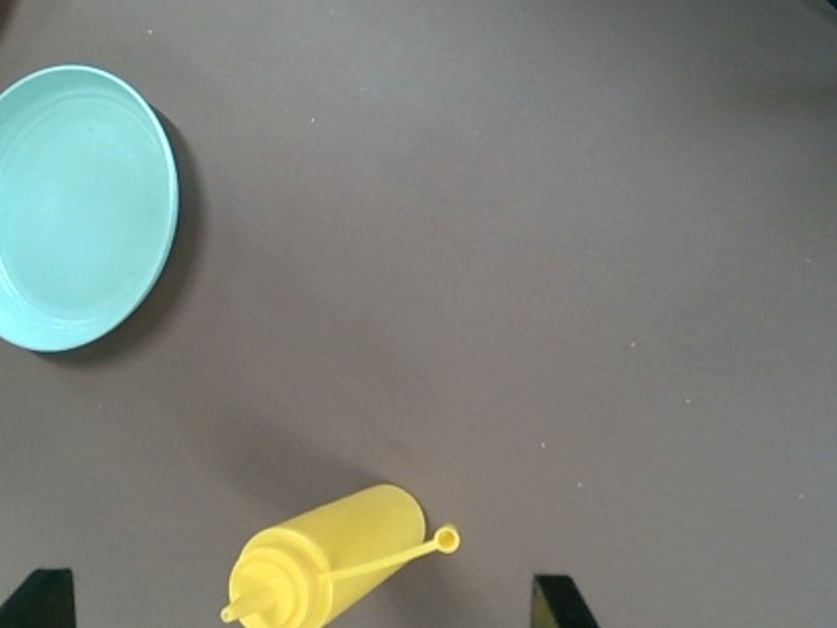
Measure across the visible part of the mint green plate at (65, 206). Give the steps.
Physical span: about 19.9 cm
Edge pixels: (17, 346), (108, 72)
Span in pixels = sqrt((108 - 17)^2 + (346 - 72)^2) = 289 px
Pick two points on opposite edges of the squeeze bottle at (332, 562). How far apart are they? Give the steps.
Physical span: about 4.7 cm
Edge pixels: (303, 513), (356, 603)
Span in pixels = sqrt((356 - 303)^2 + (603 - 513)^2) = 104 px
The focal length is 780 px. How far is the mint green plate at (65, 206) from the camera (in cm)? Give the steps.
Depth = focal length * physical span / span in pixels = 780 * 19.9 / 289 = 53.7 cm
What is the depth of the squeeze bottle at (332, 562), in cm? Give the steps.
Depth = focal length * physical span / span in pixels = 780 * 4.7 / 104 = 35.2 cm
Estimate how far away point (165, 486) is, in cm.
51.7
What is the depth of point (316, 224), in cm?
48.8
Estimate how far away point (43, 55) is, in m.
0.579
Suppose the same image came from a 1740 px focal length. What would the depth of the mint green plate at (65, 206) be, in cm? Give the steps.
Depth = focal length * physical span / span in pixels = 1740 * 19.9 / 289 = 119.8 cm
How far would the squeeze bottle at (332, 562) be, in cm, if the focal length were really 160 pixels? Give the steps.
Depth = focal length * physical span / span in pixels = 160 * 4.7 / 104 = 7.2 cm
